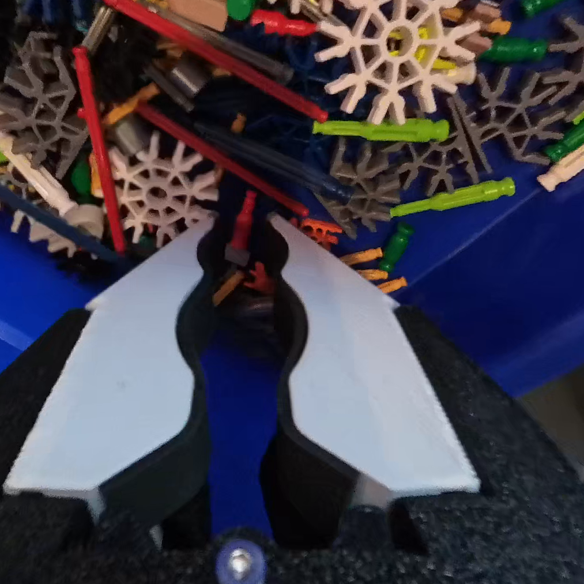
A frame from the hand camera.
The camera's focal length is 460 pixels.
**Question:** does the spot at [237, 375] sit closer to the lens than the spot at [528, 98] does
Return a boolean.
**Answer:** False

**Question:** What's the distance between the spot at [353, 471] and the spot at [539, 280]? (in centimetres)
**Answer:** Around 9.6 centimetres

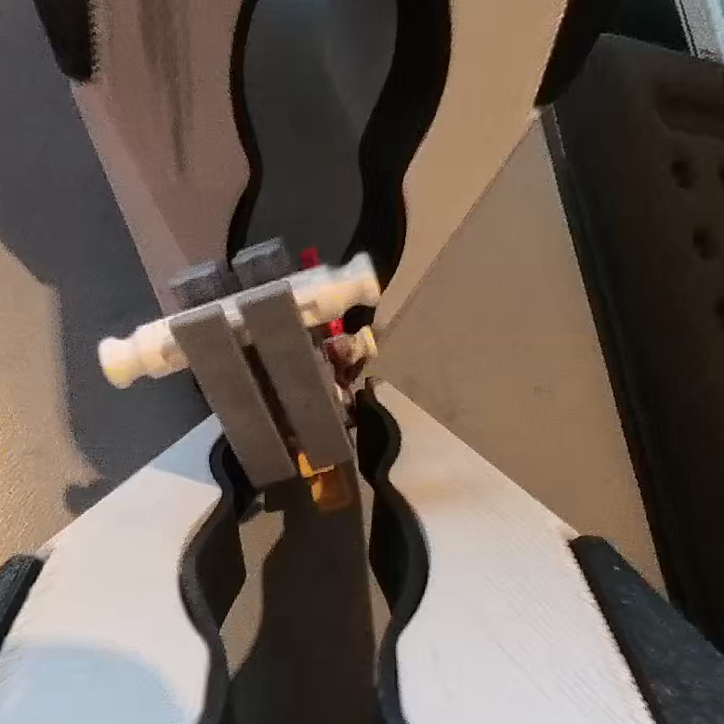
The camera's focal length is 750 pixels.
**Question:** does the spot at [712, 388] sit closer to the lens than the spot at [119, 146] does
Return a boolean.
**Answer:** False

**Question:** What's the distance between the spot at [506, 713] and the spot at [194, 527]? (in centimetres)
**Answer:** Around 4.5 centimetres

